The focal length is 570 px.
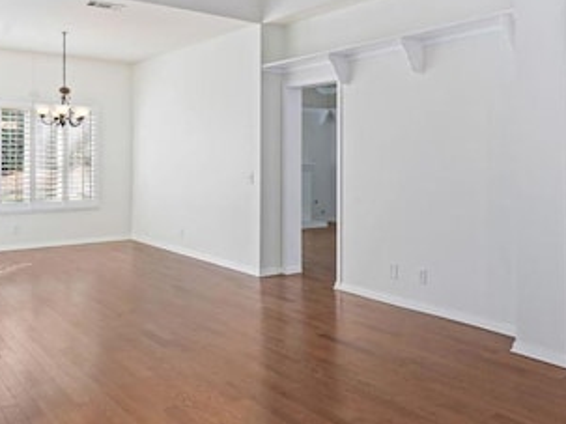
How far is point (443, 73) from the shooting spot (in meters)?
4.88

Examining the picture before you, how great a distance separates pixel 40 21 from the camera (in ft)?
20.2

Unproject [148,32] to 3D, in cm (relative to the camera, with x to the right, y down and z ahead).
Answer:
(-166, -221, 679)

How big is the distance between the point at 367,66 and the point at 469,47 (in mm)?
1174

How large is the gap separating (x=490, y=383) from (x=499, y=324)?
110 centimetres

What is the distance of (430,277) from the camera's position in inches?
202

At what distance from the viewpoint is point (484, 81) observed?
4.58 meters

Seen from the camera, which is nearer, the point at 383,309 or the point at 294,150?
the point at 383,309

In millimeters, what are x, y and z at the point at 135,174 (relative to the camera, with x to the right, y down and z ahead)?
(-2417, -632, 9248)

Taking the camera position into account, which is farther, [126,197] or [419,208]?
[126,197]

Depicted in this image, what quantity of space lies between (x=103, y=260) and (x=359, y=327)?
4.04 meters

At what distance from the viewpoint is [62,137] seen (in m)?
8.61

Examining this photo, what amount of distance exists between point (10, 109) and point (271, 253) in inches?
178

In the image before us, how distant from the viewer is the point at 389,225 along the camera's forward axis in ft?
18.0

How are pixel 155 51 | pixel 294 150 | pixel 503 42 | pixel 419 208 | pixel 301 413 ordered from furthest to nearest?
pixel 155 51
pixel 294 150
pixel 419 208
pixel 503 42
pixel 301 413

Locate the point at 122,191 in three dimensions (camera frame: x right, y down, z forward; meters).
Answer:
(-2.63, -0.36, 9.27)

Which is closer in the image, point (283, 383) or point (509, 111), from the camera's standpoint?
point (283, 383)

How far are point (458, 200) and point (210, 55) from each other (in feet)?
13.0

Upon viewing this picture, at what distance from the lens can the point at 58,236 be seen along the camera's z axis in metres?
8.66

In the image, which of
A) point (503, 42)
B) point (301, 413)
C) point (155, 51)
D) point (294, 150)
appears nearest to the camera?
point (301, 413)

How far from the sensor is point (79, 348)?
13.7 ft

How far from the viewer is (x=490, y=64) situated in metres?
4.52

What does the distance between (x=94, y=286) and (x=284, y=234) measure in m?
2.21
